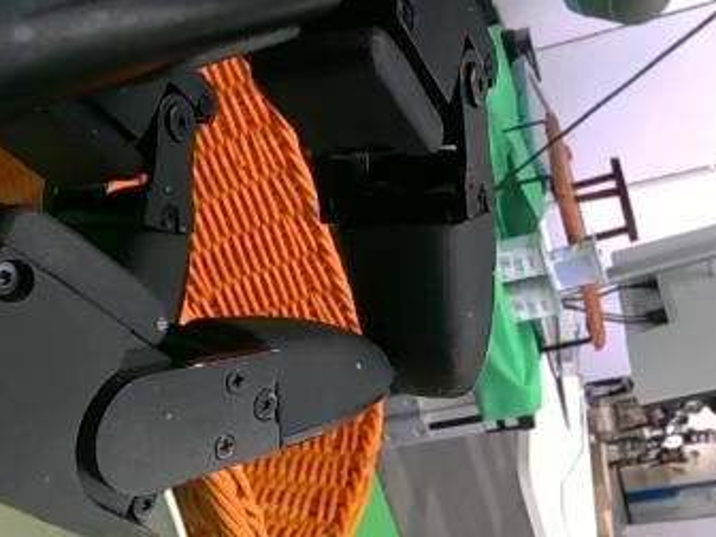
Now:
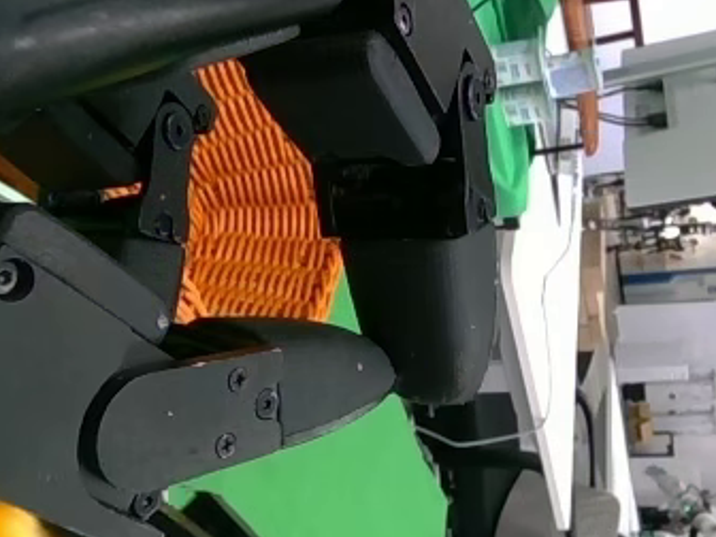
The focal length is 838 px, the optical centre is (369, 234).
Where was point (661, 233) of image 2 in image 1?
[664, 443]
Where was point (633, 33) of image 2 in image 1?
[627, 228]
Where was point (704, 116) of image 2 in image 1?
[701, 309]
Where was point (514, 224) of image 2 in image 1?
[529, 423]
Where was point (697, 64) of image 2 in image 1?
[689, 259]
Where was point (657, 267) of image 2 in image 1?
[661, 482]
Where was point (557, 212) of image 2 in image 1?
[565, 416]
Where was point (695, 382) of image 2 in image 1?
out of view
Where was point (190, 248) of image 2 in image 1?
hidden
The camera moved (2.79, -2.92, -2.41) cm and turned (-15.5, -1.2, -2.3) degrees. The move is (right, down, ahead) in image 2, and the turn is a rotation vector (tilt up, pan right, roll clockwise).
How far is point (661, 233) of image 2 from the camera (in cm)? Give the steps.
Match in image 1: (664, 443)
Lens distortion: small
With the camera's turn undone = (664, 443) rotated by (15.5, 1.2, 2.3) degrees = (670, 224)
Shift in x = 670 - 661 = 9 px, too small to triangulate
Estimated depth ≈ 472.8 cm
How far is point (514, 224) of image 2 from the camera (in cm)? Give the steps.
Match in image 1: (529, 423)
Lens distortion: small
With the camera's turn undone = (529, 423) rotated by (15.5, 1.2, 2.3) degrees = (540, 200)
Shift in x = 540 - 514 = 26 px
Pixels from centre = 540 - 369 = 171 px
Depth = (focal length * move right - pixels from centre * move ahead) / shift = (838 * 2.79 - 171 * (-2.41)) / 26 = (2338.02 - (-412.11)) / 26 = 2750.13 / 26 = 105.8 cm
